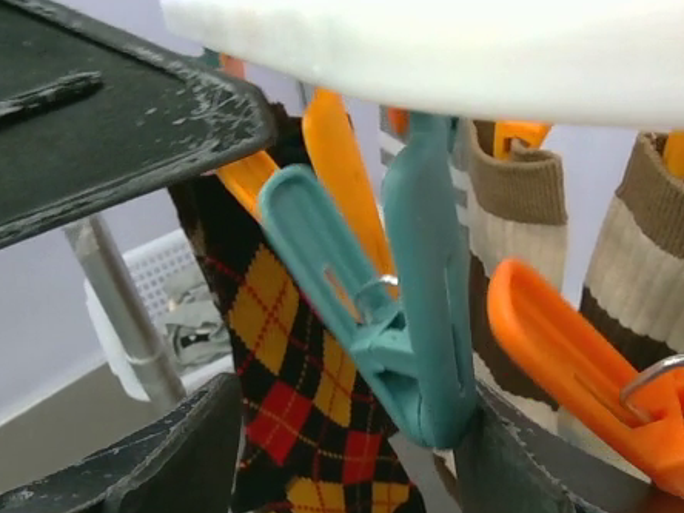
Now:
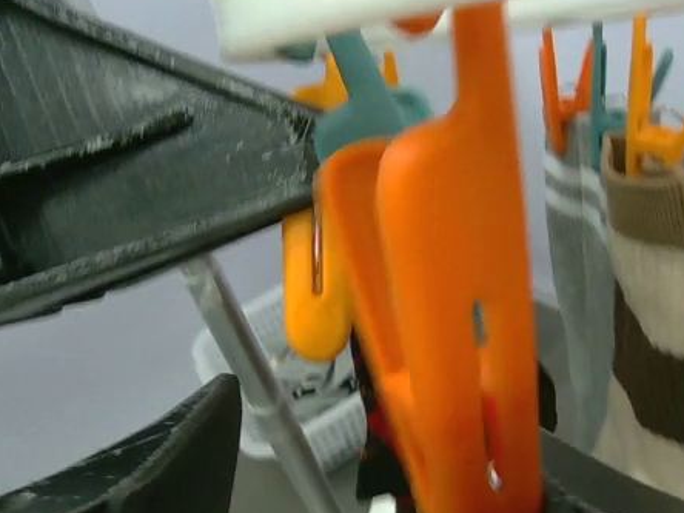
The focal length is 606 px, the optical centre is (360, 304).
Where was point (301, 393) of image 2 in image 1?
[194, 339]
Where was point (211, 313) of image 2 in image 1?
[88, 258]
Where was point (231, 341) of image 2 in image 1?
[108, 287]
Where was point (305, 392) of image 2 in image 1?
[199, 338]
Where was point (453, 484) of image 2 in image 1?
moved
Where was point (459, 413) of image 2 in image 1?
moved
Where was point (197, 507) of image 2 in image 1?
on the gripper
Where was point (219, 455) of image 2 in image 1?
on the gripper
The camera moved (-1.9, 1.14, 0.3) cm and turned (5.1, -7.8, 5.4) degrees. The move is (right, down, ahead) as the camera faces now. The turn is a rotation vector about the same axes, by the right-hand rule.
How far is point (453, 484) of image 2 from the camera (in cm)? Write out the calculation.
Same point in image 1: it moved, so can't triangulate
Depth by eye ≈ 8.0 cm
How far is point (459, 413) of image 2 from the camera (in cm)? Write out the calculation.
Same point in image 1: it moved, so can't triangulate
Depth by eye ≈ 7.5 cm
